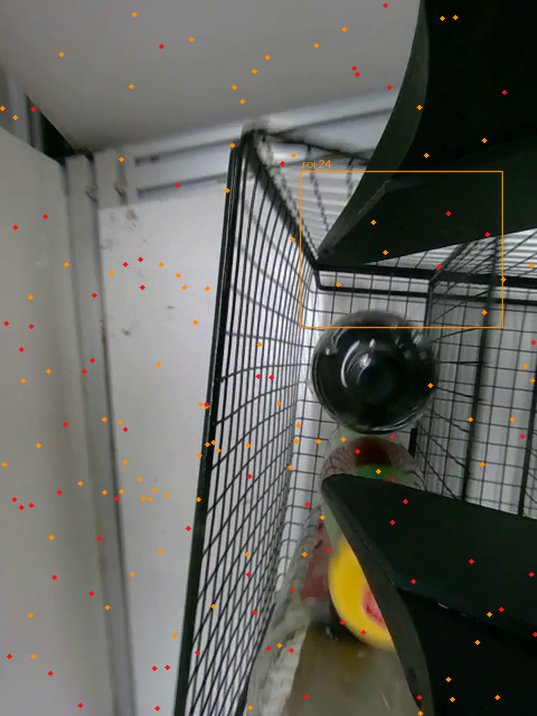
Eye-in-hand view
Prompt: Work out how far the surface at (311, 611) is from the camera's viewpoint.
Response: 16.0 centimeters

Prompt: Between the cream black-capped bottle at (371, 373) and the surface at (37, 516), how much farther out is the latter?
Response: 15.6 centimeters

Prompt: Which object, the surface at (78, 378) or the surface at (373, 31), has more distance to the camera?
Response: The surface at (78, 378)

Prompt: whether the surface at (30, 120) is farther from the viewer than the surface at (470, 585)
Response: Yes

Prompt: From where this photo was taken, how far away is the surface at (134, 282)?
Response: 38.6 centimeters

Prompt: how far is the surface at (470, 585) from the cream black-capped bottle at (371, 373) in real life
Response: 10.5 centimeters

